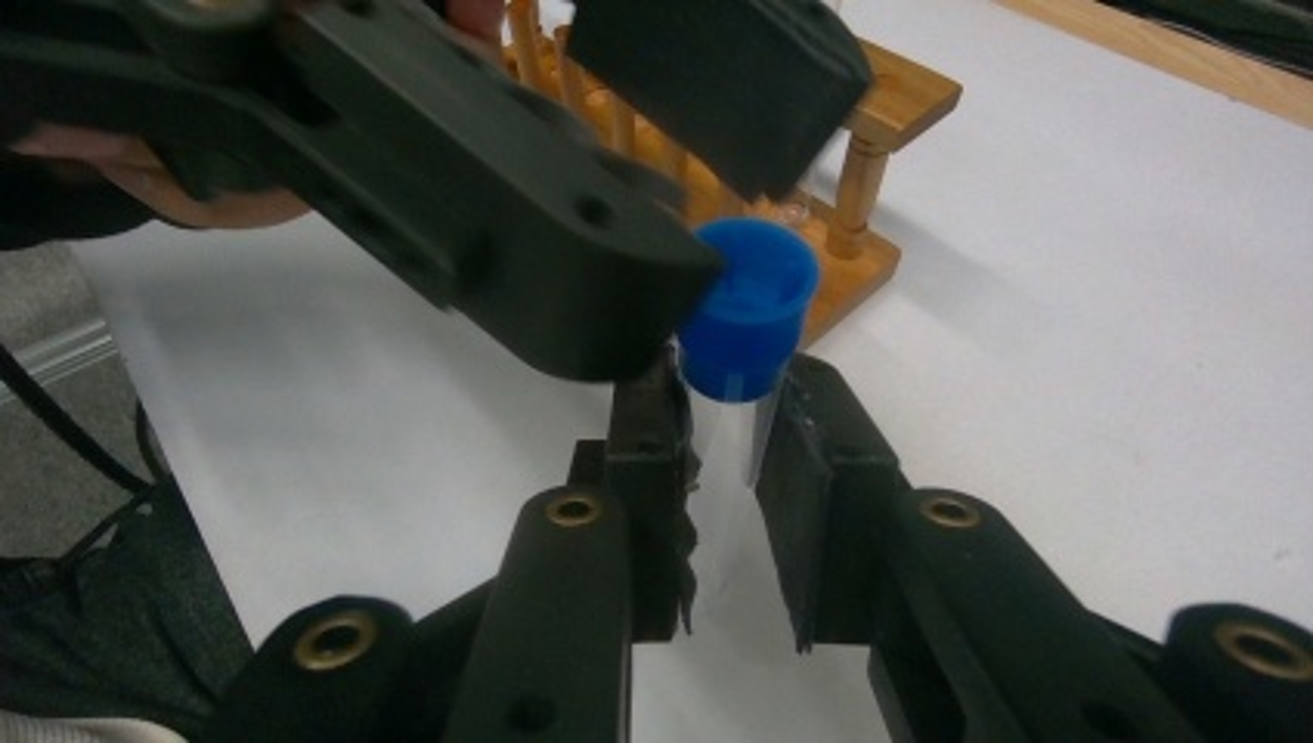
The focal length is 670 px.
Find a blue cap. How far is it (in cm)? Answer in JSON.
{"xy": [741, 332], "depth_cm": 6.5}
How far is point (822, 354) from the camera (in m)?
0.256
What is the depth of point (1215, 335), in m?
0.258
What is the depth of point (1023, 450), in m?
0.229
